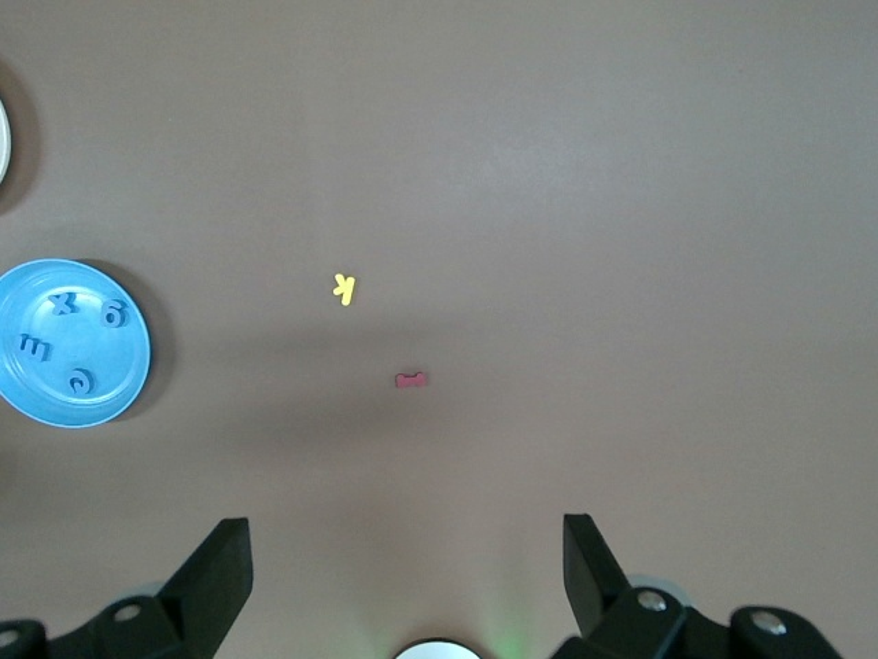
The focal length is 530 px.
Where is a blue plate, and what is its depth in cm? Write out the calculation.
Location: (74, 370)
Opposite edges: (75, 262), (75, 427)
Size in the image = 427 - 262 = 165 px
Real size ≈ 19.4 cm
Distance from the camera = focal length * real size / size in the image = 530 * 19.4 / 165 = 62.3 cm
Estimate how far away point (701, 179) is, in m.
0.589
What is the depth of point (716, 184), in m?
0.590
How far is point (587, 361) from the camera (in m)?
0.628
